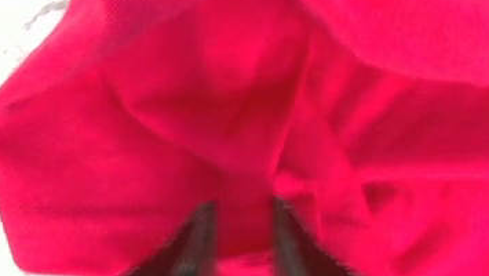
Check whether the red cloth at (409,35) sits less than 15 centimeters away from the jaw tips.
(a) Yes
(b) No
a
